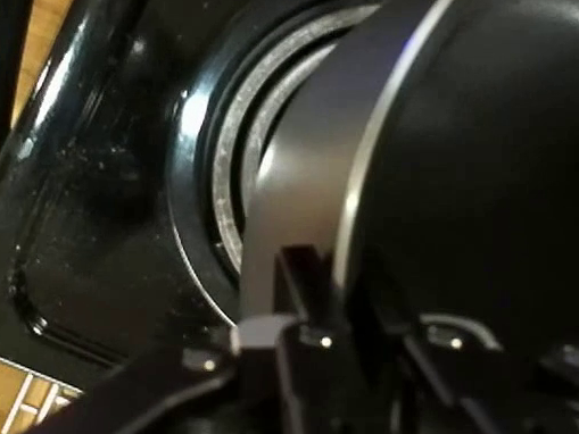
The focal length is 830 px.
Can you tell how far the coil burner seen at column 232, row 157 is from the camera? It's roughly 35.0 centimetres from the lens.
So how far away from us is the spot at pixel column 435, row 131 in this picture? I'd say 24.2 centimetres.
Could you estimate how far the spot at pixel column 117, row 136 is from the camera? It's about 34.8 centimetres away.
